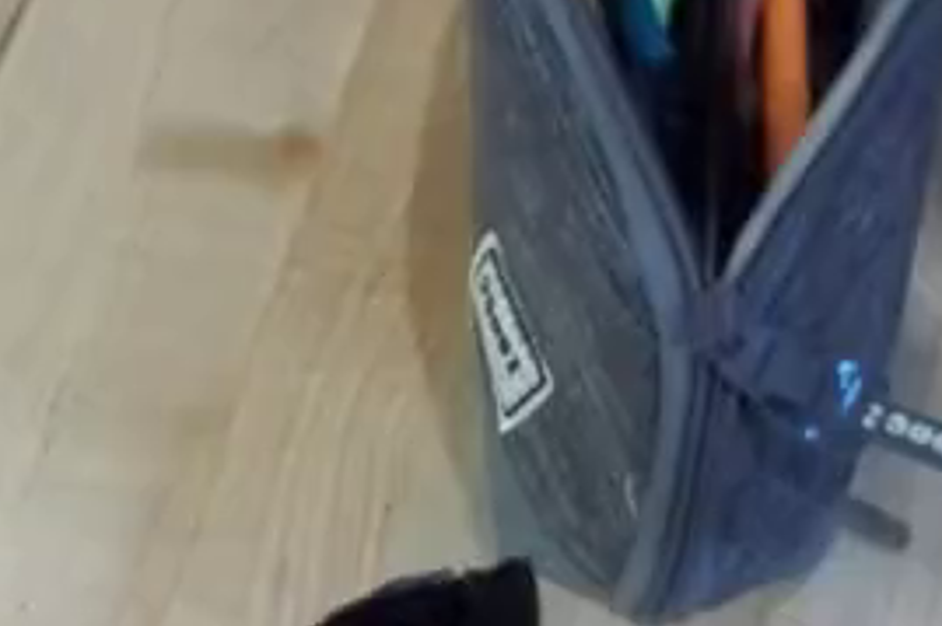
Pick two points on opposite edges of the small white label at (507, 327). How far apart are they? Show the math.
True size ≈ 3.8 cm
Endpoints: (486, 235), (528, 416)
Size in the image = √((528 − 486)² + (416 − 235)²) = 186 px
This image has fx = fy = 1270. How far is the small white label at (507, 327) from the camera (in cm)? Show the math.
Depth = focal length × true size / size in the image = 1270 × 3.8 / 186 = 25.9 cm
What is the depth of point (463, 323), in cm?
30.9
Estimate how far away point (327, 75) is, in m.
0.328
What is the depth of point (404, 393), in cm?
30.3
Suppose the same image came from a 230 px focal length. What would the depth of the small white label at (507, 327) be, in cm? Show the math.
Depth = focal length × true size / size in the image = 230 × 3.8 / 186 = 4.7 cm
